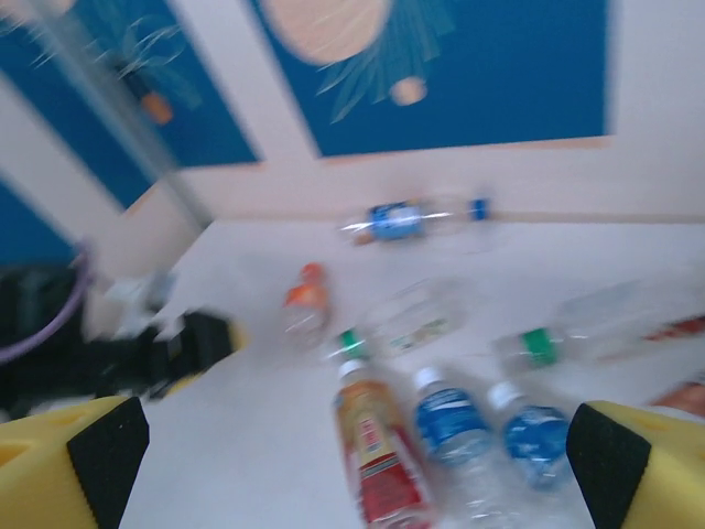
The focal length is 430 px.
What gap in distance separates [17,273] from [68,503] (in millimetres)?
343

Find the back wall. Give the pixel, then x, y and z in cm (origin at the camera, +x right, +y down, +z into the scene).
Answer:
(463, 67), at (13.2, -23.1, 50.5)

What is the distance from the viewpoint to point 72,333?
365 mm

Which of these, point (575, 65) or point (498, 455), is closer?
point (498, 455)

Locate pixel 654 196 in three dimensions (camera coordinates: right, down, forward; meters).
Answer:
(0.368, -0.082, 0.518)

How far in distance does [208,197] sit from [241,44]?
1.299 ft

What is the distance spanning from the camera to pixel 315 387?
0.55 meters

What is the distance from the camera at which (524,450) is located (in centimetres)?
35.7

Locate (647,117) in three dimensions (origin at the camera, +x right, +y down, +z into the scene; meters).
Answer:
(0.318, -0.158, 0.459)

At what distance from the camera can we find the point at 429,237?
669mm

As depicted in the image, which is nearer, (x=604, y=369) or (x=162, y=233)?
(x=604, y=369)

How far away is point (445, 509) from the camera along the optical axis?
0.40 metres

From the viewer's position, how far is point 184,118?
30.83 inches

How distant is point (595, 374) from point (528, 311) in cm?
10.4

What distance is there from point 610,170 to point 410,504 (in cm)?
44.0

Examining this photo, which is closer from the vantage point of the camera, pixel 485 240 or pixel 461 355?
pixel 461 355

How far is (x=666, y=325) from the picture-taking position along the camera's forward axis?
43.9 cm

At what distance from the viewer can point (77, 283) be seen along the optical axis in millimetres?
355
